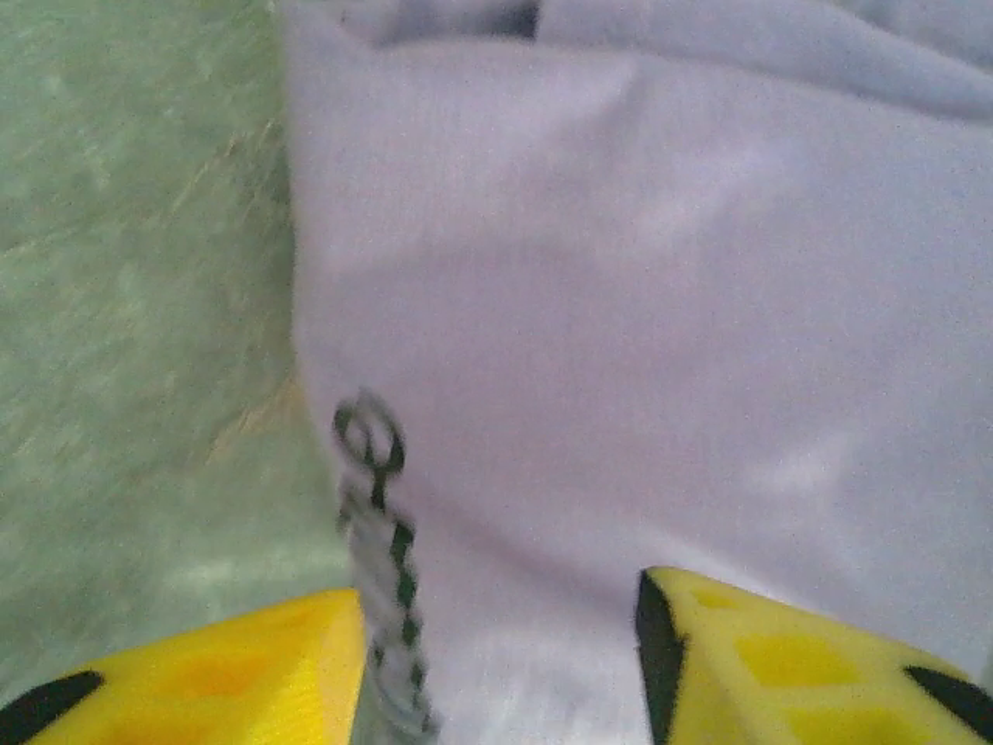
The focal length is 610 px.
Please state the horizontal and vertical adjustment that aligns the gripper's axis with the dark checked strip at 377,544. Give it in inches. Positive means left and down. +1.2, +1.5
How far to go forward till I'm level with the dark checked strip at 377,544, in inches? 2.2
